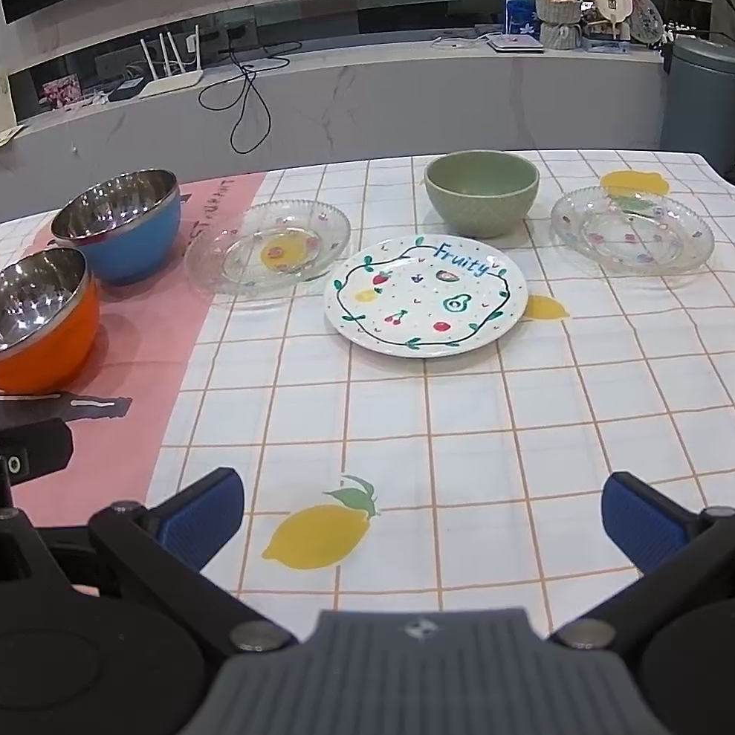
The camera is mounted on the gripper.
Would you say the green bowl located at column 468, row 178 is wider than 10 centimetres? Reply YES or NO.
NO.

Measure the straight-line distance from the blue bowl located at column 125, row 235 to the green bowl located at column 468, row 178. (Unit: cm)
30.2 centimetres.

